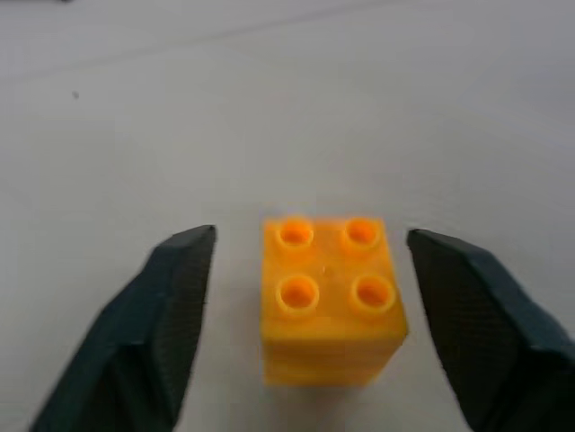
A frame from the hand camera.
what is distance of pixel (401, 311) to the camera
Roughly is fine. approximately 3 inches
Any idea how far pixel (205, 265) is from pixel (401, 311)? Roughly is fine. approximately 2 inches
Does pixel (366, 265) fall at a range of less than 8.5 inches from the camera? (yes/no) yes
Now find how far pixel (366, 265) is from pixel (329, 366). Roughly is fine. approximately 1 inch
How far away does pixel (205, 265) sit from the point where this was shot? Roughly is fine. approximately 4 inches
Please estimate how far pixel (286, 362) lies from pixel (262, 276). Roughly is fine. approximately 1 inch
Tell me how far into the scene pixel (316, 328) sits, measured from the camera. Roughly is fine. approximately 3 inches
